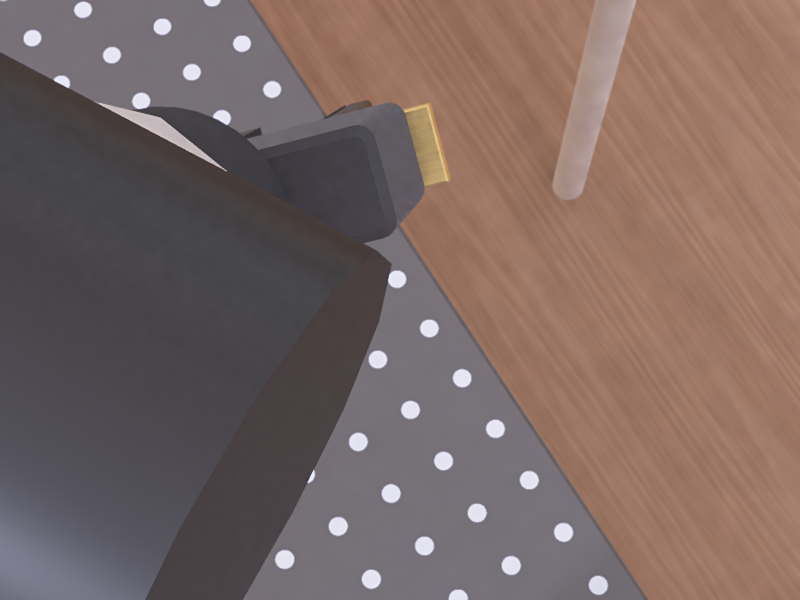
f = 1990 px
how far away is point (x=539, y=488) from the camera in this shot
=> Along the camera's viewing axis, point (x=539, y=488) is 96 cm out.
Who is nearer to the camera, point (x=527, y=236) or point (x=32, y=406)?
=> Out of point (x=527, y=236) and point (x=32, y=406), closest to the camera is point (x=32, y=406).
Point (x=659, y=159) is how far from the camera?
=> From the look of it, point (x=659, y=159) is 180 cm from the camera.
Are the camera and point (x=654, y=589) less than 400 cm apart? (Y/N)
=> Y
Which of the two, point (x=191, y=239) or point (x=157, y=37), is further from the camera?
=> From the camera's viewpoint, the farther of point (x=191, y=239) and point (x=157, y=37) is point (x=157, y=37).
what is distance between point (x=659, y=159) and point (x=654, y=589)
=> The estimated distance from point (x=654, y=589) to point (x=659, y=159) is 39 cm.
